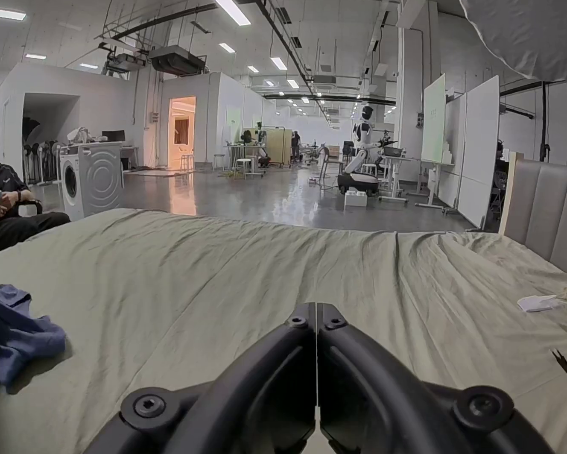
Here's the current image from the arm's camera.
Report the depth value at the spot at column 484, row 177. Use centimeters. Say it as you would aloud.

Two hundred one centimetres

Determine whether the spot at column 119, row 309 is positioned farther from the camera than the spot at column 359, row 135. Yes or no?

No

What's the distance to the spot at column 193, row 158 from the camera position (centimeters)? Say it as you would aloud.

Seven hundred three centimetres

